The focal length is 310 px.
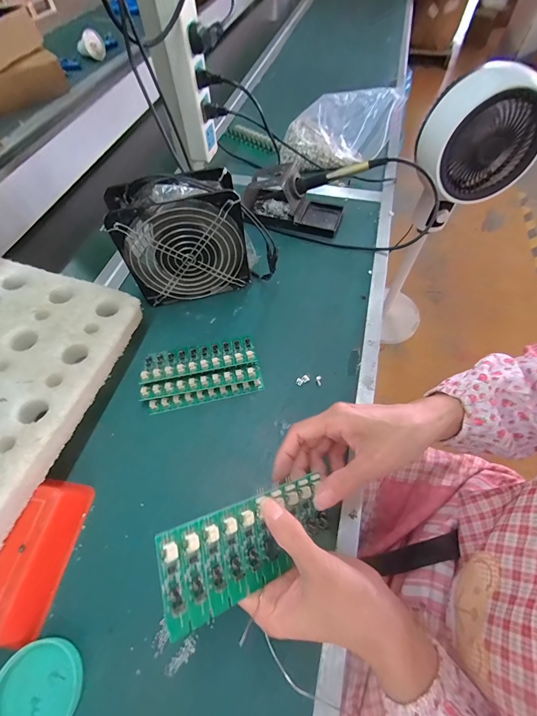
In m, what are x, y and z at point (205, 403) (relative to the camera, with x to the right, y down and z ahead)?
(-0.075, 0.053, 0.370)

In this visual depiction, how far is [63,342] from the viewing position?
346mm

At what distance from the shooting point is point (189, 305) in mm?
450

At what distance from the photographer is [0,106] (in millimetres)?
763

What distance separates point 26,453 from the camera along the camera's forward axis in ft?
0.909

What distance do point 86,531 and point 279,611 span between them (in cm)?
20.9

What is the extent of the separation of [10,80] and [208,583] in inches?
44.99

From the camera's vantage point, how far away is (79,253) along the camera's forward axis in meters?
0.541

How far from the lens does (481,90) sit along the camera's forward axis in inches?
26.68

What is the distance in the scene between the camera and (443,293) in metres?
1.476

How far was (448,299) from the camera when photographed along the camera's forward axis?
148.2 centimetres

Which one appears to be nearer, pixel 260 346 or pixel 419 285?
pixel 260 346

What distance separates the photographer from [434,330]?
1480 millimetres

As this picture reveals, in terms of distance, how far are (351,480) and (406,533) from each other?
238 millimetres

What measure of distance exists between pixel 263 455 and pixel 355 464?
120 millimetres

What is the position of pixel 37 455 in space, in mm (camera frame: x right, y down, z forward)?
(-209, 88, 282)

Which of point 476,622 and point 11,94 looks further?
point 11,94

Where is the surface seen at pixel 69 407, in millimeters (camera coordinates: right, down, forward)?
(-197, 49, 308)

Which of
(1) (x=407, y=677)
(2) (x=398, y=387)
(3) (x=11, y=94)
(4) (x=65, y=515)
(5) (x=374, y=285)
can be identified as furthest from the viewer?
(2) (x=398, y=387)

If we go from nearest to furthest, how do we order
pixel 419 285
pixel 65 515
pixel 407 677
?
pixel 407 677
pixel 65 515
pixel 419 285

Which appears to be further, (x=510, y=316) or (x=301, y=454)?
(x=510, y=316)

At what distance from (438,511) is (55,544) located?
43.1 centimetres

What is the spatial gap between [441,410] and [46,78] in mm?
1171
